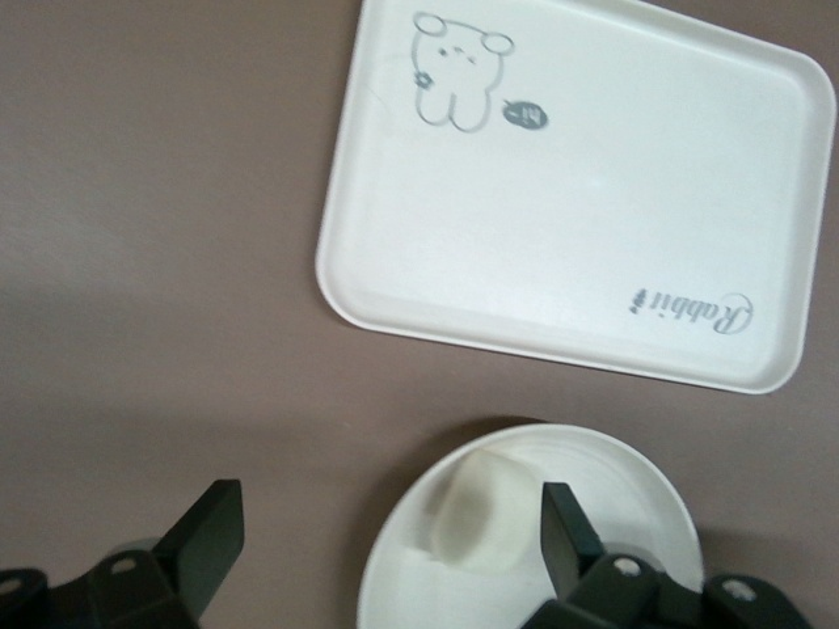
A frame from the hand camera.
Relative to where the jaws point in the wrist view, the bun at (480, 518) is 45 mm down.
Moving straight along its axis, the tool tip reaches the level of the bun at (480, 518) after 86 mm.
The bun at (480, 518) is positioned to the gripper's right.
